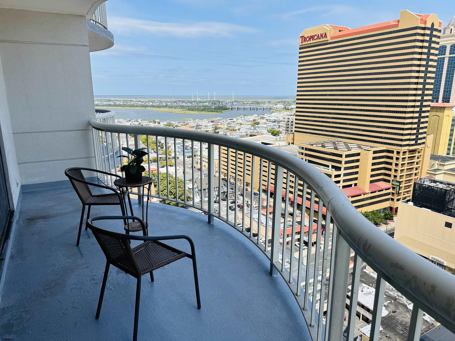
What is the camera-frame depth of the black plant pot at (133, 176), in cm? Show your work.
Edge pixels: (124, 176), (142, 176)
Physical size across the line of sight ≈ 16.6 cm
Size in pixels = 142 - 124 = 18 px
Focal length ≈ 300 px
Distance = focal length * physical size / size in pixels = 300 * 16.6 / 18 = 276.7 cm
